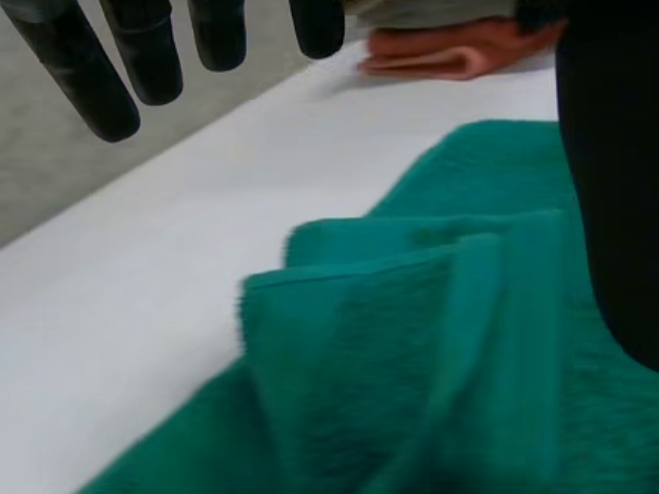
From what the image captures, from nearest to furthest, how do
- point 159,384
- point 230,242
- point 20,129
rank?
point 159,384 → point 230,242 → point 20,129

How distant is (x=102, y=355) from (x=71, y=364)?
20mm

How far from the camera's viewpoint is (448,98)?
507mm

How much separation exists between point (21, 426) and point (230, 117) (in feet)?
1.587

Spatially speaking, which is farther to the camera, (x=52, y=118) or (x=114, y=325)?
(x=52, y=118)

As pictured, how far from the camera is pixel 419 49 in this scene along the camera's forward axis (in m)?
0.577

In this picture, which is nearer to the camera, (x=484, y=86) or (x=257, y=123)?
(x=484, y=86)

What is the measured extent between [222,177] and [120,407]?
278mm

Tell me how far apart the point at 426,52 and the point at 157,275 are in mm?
338

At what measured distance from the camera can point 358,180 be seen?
0.425 metres

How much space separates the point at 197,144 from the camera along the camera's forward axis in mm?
659

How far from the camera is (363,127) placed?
51.5 cm

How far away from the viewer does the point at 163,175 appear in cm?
60.1

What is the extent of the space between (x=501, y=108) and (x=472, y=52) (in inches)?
3.83

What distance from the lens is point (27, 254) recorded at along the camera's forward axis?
1.747 ft

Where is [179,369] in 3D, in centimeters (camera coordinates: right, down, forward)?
(-7.8, 6.4, 30.5)

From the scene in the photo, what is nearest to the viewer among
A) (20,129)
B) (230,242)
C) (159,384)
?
(159,384)

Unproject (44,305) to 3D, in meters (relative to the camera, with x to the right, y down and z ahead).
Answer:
(-0.205, 0.043, 0.426)

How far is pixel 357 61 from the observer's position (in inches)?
28.77

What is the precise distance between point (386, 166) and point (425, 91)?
0.488 ft

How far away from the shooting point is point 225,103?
743 mm

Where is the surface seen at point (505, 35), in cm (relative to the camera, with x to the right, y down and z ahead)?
(15.1, -18.2, 51.6)
